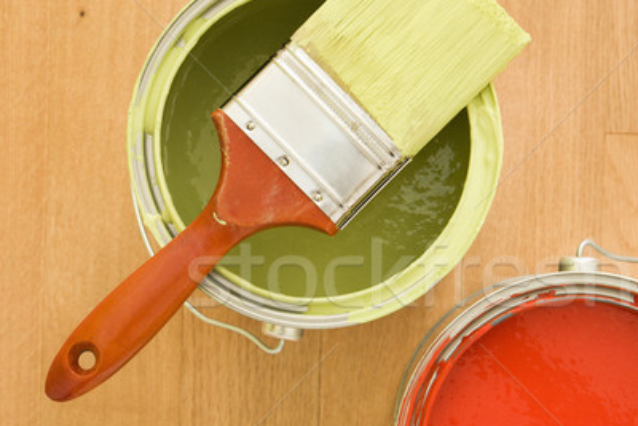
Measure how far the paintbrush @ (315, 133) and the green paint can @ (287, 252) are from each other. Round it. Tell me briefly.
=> The distance separating the paintbrush @ (315, 133) and the green paint can @ (287, 252) is roughly 3 inches.
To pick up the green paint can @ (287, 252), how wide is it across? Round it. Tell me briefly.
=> Measured across, the green paint can @ (287, 252) comes to 7 inches.
